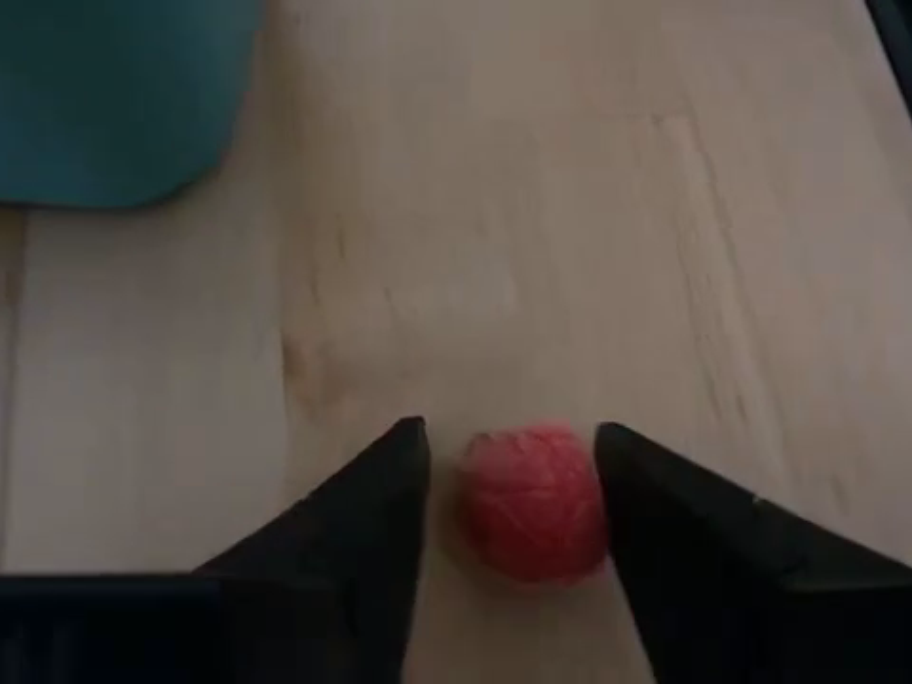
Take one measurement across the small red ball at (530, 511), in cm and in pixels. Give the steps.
Real size ~ 2.3 cm
Opposite edges: (517, 428), (541, 582)
Size in pixels = sqrt((541 - 517)**2 + (582 - 428)**2) = 156 px
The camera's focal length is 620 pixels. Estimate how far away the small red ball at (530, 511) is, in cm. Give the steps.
Depth = focal length * real size / size in pixels = 620 * 2.3 / 156 = 9.1 cm
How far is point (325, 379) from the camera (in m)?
0.112
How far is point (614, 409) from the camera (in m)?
0.117
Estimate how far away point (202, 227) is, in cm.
11.7
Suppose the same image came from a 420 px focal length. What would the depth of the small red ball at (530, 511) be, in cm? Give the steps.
Depth = focal length * real size / size in pixels = 420 * 2.3 / 156 = 6.2 cm
